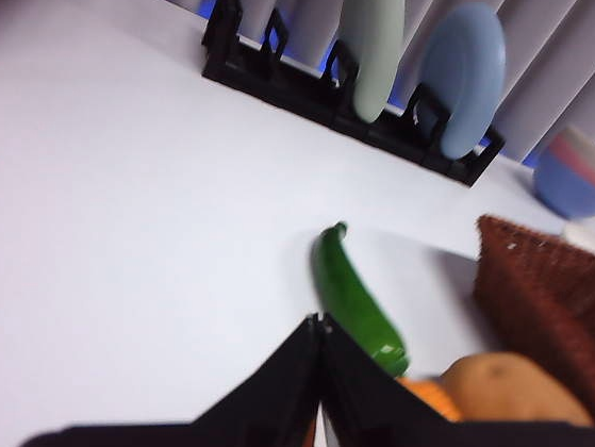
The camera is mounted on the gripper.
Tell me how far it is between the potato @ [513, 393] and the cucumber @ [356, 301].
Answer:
10.1 cm
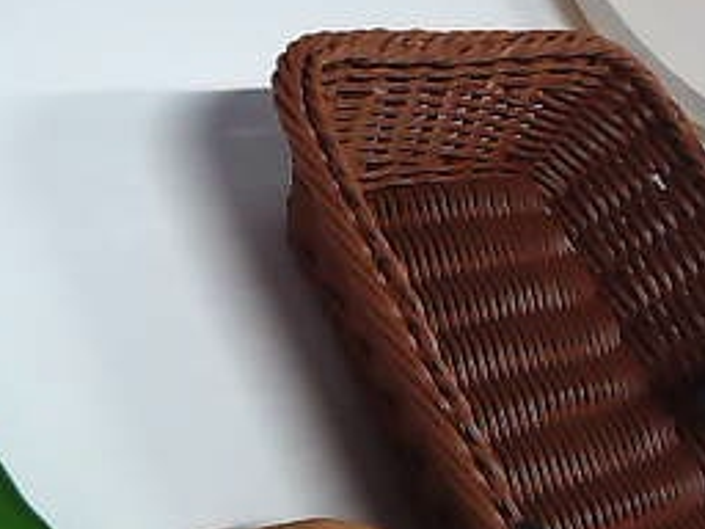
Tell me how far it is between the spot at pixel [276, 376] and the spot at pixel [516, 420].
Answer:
8.6 cm
